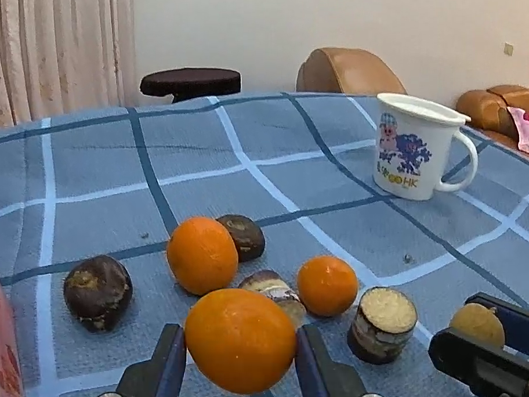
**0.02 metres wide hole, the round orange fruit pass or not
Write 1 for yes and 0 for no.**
0

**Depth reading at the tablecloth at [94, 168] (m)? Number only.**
0.348

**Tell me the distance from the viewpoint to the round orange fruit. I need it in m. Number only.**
0.108

